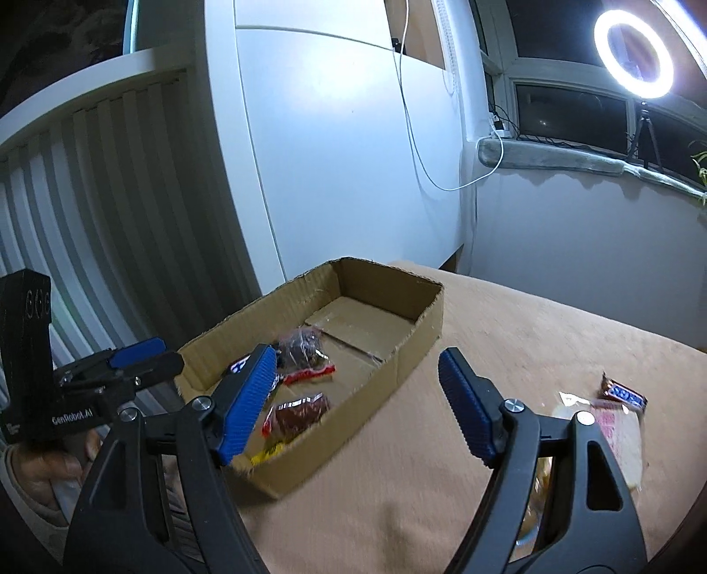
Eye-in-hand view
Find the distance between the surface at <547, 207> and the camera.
56.8 centimetres

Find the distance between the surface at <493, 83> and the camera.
94.5 centimetres

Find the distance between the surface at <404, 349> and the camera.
21.6 centimetres

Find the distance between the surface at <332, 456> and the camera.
18.7 centimetres

